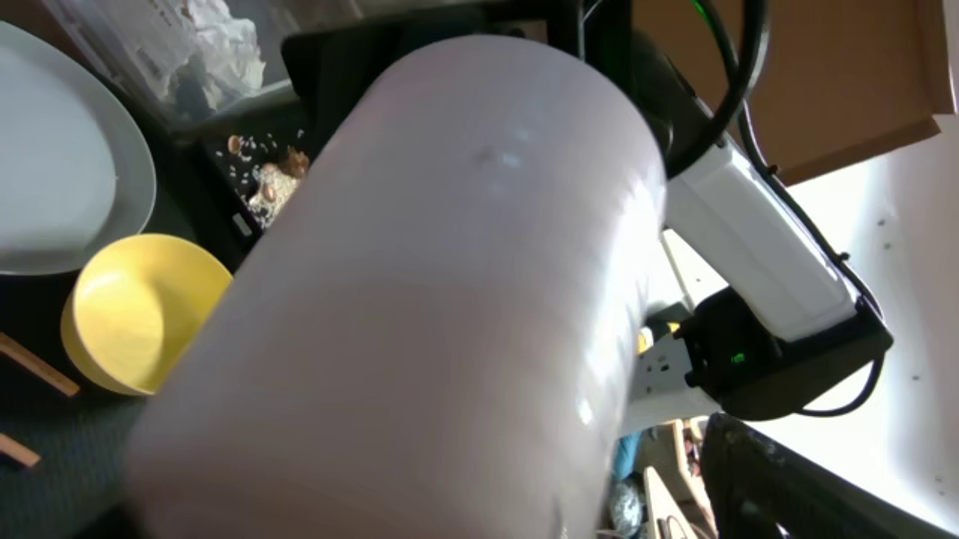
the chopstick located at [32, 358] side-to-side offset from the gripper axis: left: 0.280 m
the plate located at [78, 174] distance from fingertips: 0.417 m
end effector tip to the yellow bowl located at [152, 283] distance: 0.378 m
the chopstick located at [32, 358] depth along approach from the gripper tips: 0.175 m
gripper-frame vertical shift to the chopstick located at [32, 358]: down: 0.110 m
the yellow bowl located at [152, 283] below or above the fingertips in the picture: above
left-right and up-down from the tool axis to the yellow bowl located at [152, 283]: left: 0.254 m, then down: 0.102 m
